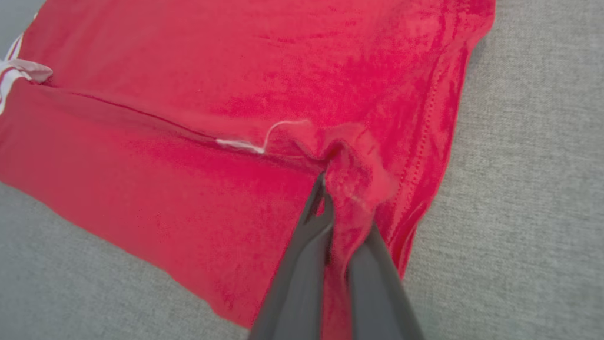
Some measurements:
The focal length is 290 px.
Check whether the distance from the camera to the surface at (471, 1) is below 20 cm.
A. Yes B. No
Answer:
A
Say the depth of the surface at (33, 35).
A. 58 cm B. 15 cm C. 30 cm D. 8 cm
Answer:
C
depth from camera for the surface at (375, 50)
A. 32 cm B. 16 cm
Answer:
B
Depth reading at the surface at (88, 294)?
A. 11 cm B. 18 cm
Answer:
B
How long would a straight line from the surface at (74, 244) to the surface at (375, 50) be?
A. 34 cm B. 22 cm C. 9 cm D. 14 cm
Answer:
B
